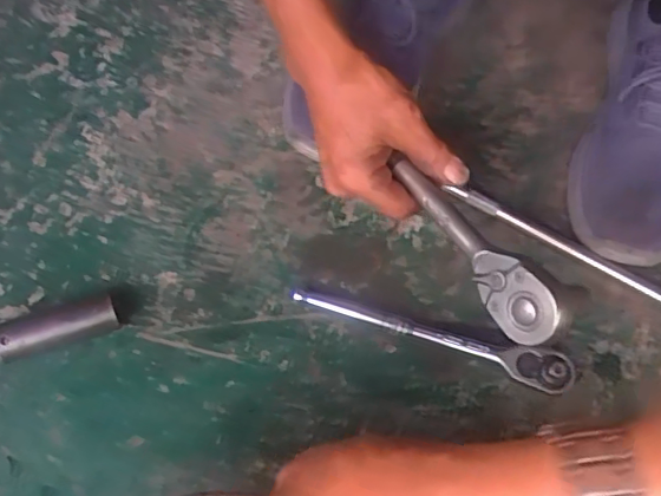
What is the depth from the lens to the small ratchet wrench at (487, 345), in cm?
47.9
